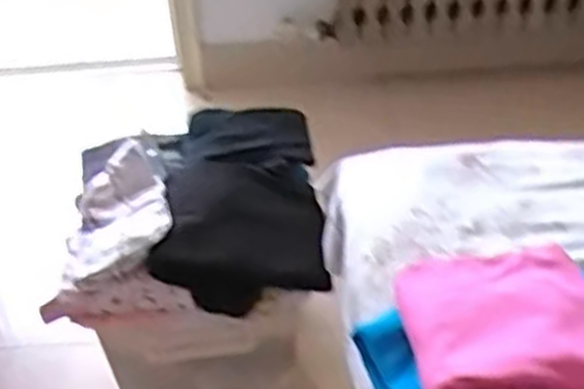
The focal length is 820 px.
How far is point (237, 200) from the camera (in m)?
1.175
